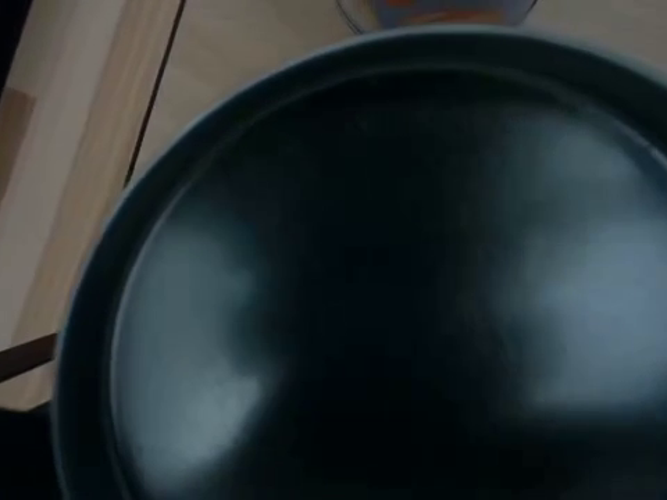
What's the range from the camera to the spot at column 357, row 164? [mm]

136 millimetres

Where along the depth axis is the spot at column 3, row 145, counting from the camera? [mm]

192 millimetres

Length of the straight line joining the spot at column 45, row 221 and the spot at column 32, row 270? [mm]

22 millimetres

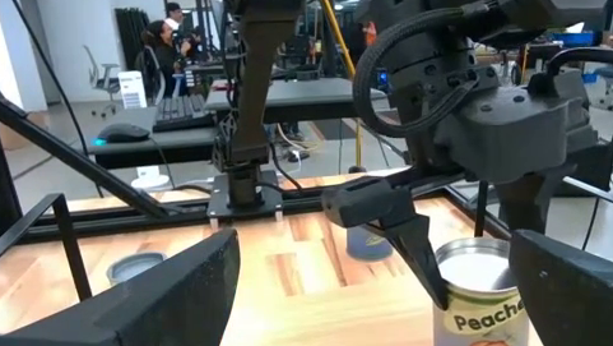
What's the range from the camera to the spot at column 153, row 4? [mm]

4687 millimetres

Where along the depth axis is the spot at column 570, row 257, counting from the camera? [mm]

81 millimetres

Length of the straight line joining the spot at column 447, row 49 and the spot at column 465, row 227? [mm]

451 millimetres

